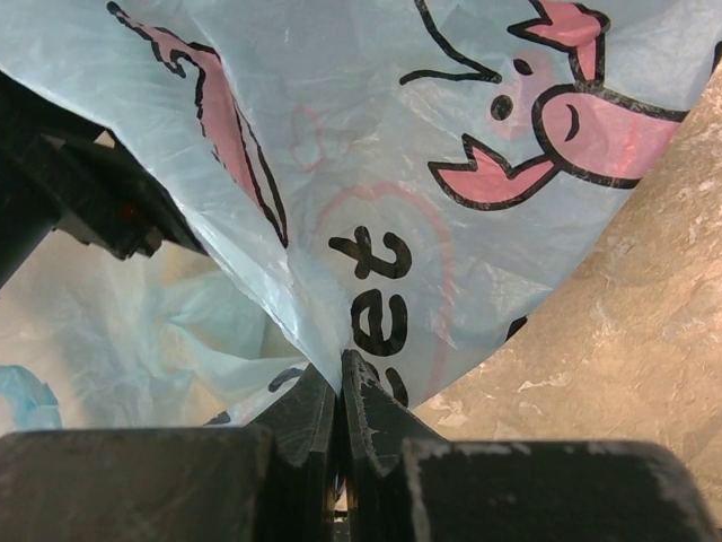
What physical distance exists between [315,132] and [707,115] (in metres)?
0.143

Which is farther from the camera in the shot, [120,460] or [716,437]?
[716,437]

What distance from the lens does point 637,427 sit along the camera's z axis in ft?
0.684

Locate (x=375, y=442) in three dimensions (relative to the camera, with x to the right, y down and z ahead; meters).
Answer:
(0.002, 0.027, 0.077)

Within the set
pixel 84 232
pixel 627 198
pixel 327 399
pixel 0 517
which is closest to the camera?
pixel 0 517

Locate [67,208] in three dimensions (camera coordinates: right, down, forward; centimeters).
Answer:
(-9.3, -2.0, 15.2)

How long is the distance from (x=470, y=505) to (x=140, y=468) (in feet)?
0.070

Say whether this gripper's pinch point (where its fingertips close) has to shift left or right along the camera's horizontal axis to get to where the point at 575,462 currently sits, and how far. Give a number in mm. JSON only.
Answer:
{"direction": "right", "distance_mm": 20}

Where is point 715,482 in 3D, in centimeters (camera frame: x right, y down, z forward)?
(14.4, 8.6, 19.9)

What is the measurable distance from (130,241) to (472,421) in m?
0.178

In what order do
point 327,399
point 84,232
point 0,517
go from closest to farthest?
point 0,517 < point 327,399 < point 84,232

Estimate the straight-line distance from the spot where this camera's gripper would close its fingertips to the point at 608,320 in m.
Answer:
0.123

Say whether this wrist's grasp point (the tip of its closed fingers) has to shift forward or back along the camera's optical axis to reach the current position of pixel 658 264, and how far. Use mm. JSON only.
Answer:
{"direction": "forward", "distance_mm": 44}

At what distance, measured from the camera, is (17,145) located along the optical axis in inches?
5.28

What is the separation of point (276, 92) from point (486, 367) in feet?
0.512

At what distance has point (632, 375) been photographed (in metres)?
0.205

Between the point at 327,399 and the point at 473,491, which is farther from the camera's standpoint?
the point at 327,399

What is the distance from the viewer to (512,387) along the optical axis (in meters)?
0.231

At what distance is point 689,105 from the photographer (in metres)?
0.172

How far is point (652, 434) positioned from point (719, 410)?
26 millimetres

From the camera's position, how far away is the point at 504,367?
23.1cm

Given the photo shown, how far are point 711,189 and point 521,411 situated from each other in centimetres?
12.1

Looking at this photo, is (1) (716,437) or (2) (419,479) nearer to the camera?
(2) (419,479)

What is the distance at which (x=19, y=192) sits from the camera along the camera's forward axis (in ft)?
0.474

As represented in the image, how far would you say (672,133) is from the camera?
17.8 cm

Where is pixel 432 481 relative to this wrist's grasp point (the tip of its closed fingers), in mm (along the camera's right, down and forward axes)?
(11, -15, -116)

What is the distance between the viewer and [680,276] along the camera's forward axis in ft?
0.619
